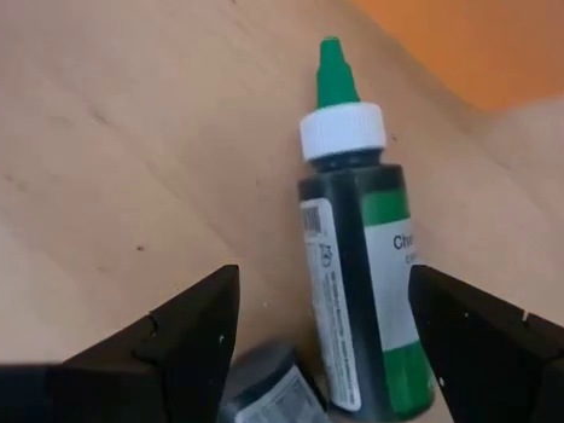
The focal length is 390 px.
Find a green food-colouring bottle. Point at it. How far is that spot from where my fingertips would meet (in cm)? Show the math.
Where the fingertips would meet: pixel (331, 282), depth ≈ 10.9 cm
Green food-colouring bottle: pixel (361, 284), depth ≈ 11.1 cm
Forward = object depth - fingertip depth = 11.1 - 10.9 = 0.2 cm
Right of the fingertips ≈ 0.9 cm
Down from the fingertips ≈ 0.1 cm
Total distance = sqrt(forward^2 + right^2 + down^2) = sqrt(0.2^2 + 0.9^2 + 0.1^2) = 0.9 cm
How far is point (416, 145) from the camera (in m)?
0.147
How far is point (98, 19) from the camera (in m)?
0.139
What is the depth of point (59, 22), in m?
0.138
